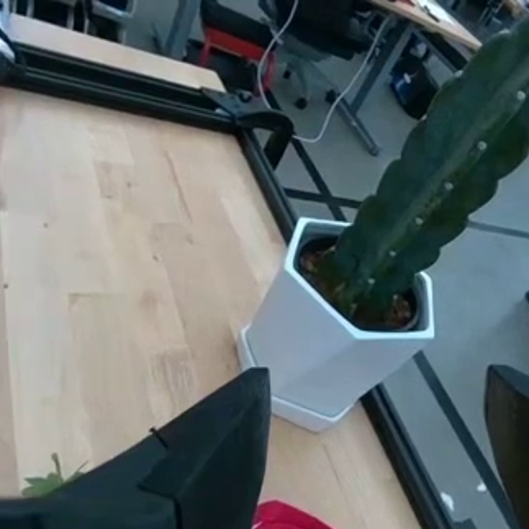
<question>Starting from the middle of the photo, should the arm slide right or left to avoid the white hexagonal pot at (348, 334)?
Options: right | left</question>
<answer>left</answer>
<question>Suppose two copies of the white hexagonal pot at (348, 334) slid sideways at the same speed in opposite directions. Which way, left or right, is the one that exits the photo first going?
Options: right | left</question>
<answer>right</answer>
